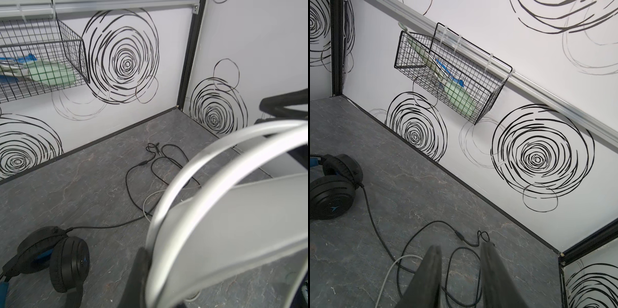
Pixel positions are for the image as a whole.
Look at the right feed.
> How far from the spot at column 616, row 131 is the black headphones at column 326, row 194, in millimeters?
734
> Is the camera more than 1100 millimeters away from the spot at column 403, row 14? Yes or no?
No
> Camera-to-black headphones at column 326, row 194 range, in millimeters?
366
> depth of the spot at column 322, row 118
I need it in millimeters.
630
> Find the depth of the spot at column 475, row 17. I need it in millimeters.
499
> What is the distance between the spot at column 412, row 165 and the spot at column 491, row 111, measured point to point, in millimeters?
349
> nearer the camera? the spot at column 504, row 62 or the spot at column 412, row 165
spot at column 504, row 62
